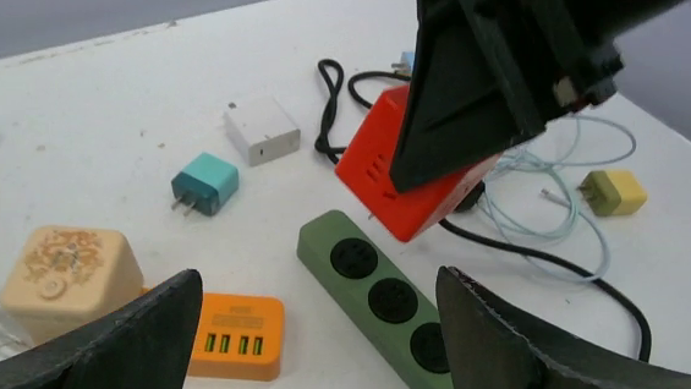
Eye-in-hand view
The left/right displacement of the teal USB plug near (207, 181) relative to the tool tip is 10.8 centimeters left.
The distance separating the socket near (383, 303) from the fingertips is 20.6 centimeters.
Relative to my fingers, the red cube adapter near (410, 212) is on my right.
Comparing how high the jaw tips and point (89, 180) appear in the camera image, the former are lower.
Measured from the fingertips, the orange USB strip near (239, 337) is 19.2 centimeters away.
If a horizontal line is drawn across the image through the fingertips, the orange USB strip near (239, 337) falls below it.
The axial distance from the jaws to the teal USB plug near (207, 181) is 19.7 centimeters.
